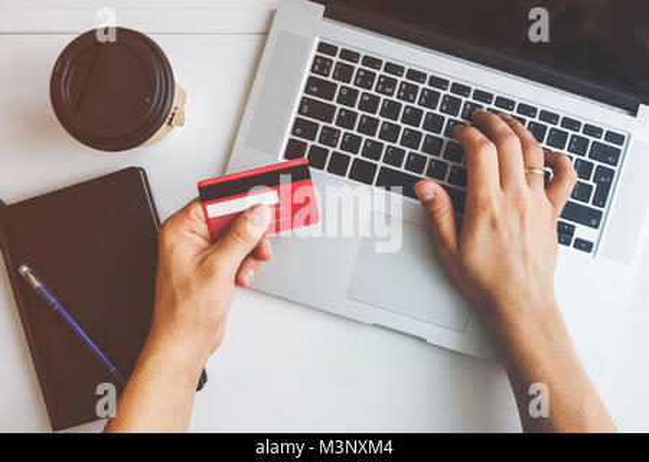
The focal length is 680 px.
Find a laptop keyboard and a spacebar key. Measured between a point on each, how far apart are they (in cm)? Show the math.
Laptop keyboard: pixel (423, 143), depth ≈ 55.8 cm
Spacebar key: pixel (397, 181), depth ≈ 55.8 cm
Offset across the image ≈ 3.8 cm
Depth offset = 55.8 - 55.8 = 0.0 cm
Distance = √(offset across the image² + depth offset²) = √(3.8² + 0.0²) = 3.8 cm
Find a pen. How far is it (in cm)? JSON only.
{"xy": [67, 319], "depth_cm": 55.5}
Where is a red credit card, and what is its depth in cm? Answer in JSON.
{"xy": [261, 191], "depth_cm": 51.7}
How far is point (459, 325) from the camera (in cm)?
56.1
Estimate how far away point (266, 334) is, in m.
0.577
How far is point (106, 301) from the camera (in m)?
0.561
